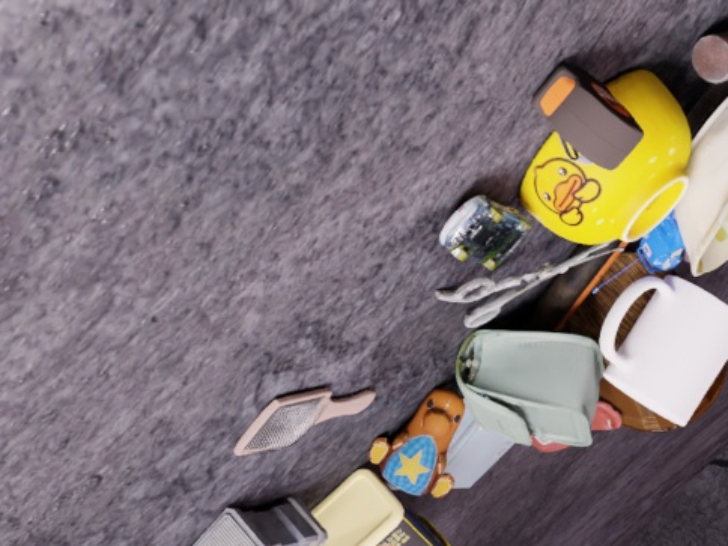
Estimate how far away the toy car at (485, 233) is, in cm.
83.4
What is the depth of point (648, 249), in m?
1.00
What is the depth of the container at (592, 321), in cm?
118.7
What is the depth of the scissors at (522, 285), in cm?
95.3
